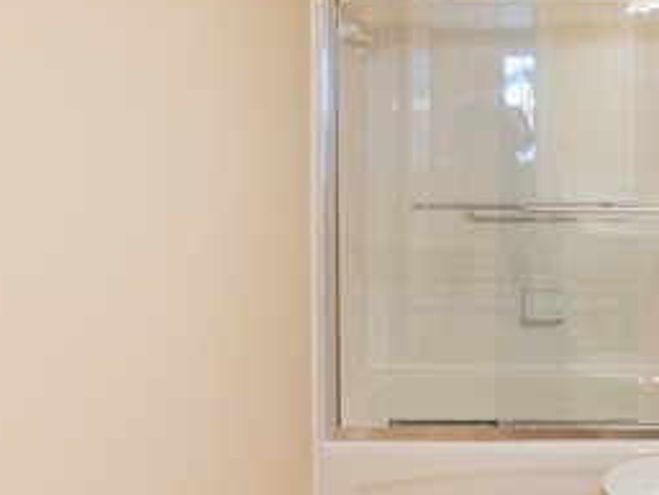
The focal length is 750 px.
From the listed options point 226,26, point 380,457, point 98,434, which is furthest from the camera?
point 380,457

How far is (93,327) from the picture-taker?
1.14 meters

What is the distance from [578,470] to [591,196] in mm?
901

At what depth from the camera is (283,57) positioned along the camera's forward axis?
1942mm

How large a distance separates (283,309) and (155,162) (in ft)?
2.65

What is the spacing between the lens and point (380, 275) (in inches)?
105

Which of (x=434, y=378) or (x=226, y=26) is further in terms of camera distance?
(x=434, y=378)

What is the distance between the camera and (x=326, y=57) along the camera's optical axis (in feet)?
7.52

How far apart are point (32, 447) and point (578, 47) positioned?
200cm

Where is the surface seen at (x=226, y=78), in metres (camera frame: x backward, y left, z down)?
(-1.57, 0.20, -0.35)

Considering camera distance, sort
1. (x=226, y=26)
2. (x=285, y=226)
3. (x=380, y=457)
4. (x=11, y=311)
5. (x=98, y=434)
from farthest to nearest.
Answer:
(x=380, y=457) > (x=285, y=226) > (x=226, y=26) > (x=98, y=434) > (x=11, y=311)

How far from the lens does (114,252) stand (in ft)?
3.88

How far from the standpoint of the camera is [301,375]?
2219 mm

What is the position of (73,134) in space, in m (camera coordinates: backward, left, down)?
(-1.05, 0.32, -0.15)

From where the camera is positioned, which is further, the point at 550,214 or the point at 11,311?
the point at 550,214

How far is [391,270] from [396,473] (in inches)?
26.1

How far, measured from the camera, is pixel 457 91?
2531 millimetres

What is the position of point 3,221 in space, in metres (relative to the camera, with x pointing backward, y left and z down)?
(-0.93, 0.34, -0.04)

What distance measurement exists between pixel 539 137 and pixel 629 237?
1.57ft

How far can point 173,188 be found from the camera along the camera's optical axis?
135 centimetres

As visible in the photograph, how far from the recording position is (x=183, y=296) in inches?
56.1

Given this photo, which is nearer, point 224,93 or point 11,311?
point 11,311

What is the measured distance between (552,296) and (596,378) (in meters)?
0.31
